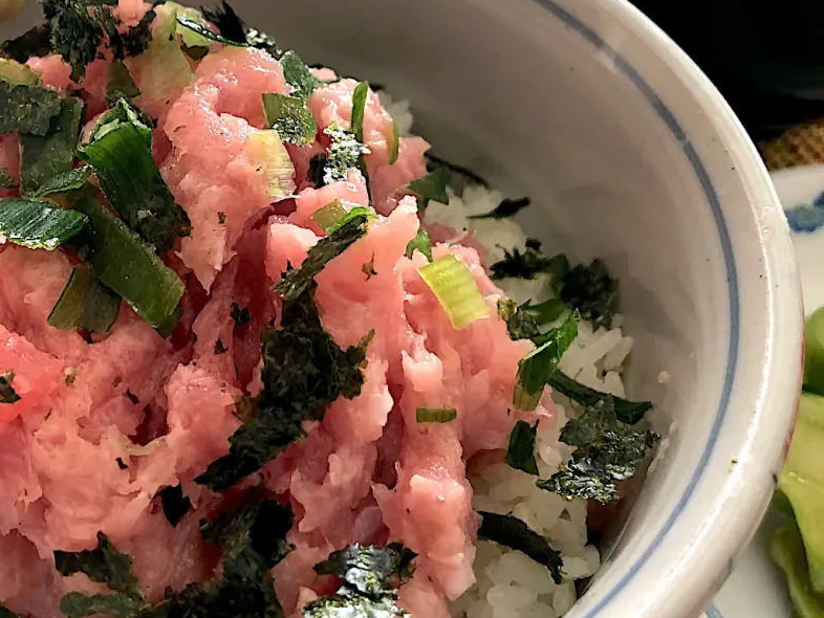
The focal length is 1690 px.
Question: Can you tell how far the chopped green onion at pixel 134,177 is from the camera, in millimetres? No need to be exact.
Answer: 222

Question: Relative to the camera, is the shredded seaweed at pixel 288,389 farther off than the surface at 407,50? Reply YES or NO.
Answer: NO.

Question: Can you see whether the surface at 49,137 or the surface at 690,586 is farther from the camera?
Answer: surface at 49,137

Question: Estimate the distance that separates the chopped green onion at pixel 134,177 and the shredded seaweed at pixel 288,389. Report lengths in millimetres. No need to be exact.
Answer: 36

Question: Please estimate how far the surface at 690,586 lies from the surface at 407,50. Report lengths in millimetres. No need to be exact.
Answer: 117

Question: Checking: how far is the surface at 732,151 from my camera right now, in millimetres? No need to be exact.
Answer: 223

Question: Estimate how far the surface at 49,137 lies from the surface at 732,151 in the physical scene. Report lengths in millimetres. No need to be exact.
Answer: 92

